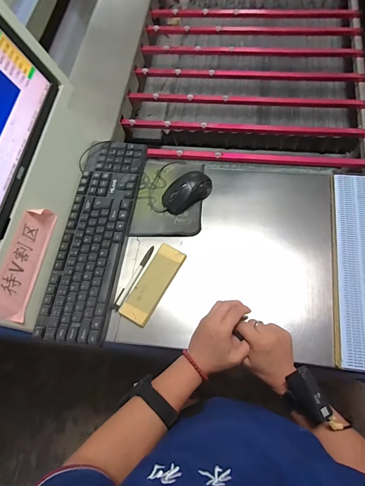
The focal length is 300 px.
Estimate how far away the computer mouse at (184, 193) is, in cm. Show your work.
Edge pixels: (162, 206), (209, 178)
Actual size: about 11.0 cm
Apparent size = sqrt((209 - 162)^2 + (206 - 178)^2) = 55 px
Distance from the camera = focal length * actual size / apparent size = 300 * 11.0 / 55 = 60.0 cm
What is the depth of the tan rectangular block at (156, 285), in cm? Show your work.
Edge pixels: (174, 248), (129, 320)
Actual size: about 15.5 cm
Apparent size = sqrt((174 - 129)^2 + (320 - 248)^2) = 85 px
Distance from the camera = focal length * actual size / apparent size = 300 * 15.5 / 85 = 54.7 cm
